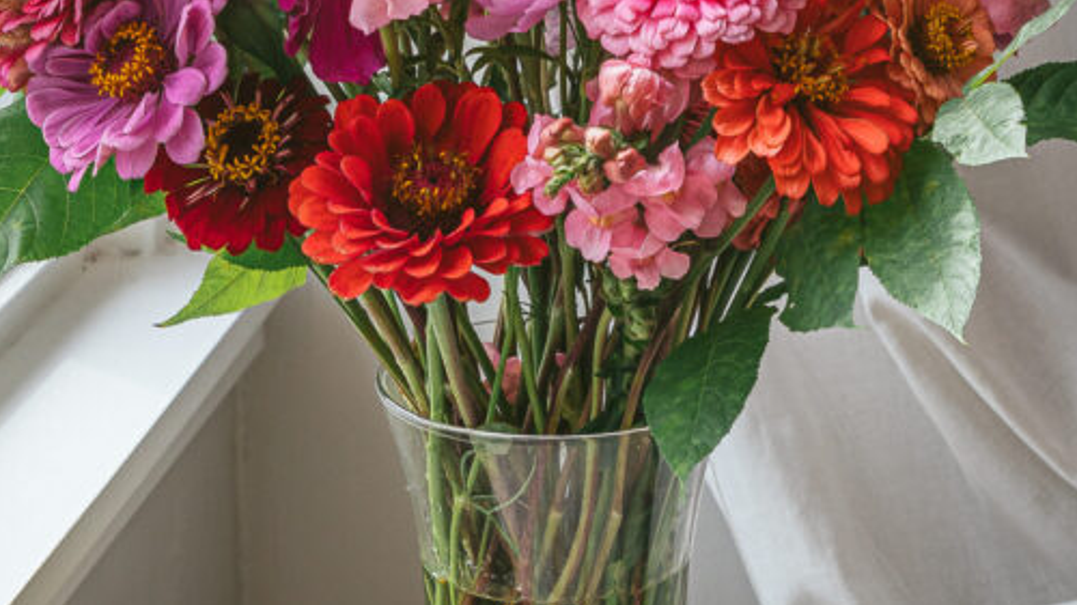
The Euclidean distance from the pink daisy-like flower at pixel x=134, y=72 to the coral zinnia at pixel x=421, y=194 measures 0.117 meters.
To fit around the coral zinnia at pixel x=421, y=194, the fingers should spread 0.086 meters.
